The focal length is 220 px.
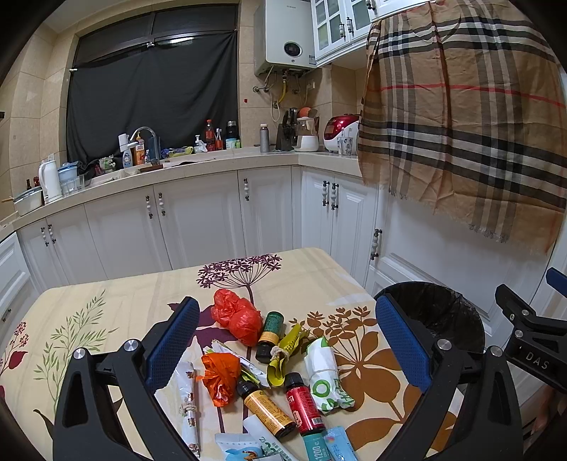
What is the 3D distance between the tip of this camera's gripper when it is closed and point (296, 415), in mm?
132

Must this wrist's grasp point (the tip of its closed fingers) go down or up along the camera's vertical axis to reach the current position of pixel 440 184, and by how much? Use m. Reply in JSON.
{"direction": "up", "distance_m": 0.161}

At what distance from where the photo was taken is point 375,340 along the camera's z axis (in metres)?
0.247

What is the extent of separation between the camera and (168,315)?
0.295m

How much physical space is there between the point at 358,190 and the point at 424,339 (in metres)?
0.792

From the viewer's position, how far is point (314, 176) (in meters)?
1.071

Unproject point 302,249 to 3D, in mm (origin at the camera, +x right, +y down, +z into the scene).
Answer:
(35, 26, 487)

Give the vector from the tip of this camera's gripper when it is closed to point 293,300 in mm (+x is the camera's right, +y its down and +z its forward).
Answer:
(11, 64, 203)

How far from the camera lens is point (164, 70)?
110.9 centimetres

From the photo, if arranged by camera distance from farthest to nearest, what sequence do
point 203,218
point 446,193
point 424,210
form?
1. point 203,218
2. point 424,210
3. point 446,193

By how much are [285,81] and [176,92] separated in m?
0.848

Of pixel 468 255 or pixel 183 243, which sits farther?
pixel 183 243

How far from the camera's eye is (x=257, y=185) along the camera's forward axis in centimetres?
113.4

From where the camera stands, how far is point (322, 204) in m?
1.055

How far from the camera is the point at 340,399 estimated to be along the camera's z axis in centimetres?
15.9

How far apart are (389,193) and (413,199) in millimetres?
159

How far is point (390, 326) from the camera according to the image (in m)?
0.090

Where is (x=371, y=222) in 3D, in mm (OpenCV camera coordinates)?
(313, -56, 762)

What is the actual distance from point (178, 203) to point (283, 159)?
1.974ft

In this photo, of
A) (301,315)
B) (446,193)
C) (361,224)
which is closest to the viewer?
(301,315)

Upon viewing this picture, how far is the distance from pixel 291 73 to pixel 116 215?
156.1cm

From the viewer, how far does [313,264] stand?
0.426m

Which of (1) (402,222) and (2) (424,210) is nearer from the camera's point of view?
(2) (424,210)

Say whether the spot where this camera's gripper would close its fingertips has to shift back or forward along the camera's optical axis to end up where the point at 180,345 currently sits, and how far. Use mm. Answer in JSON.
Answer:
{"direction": "back", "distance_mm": 48}

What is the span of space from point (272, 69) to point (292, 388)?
174.3 cm

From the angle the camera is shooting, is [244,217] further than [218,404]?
Yes

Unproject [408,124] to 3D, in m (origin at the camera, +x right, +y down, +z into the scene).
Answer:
(0.323, -0.303, 0.455)
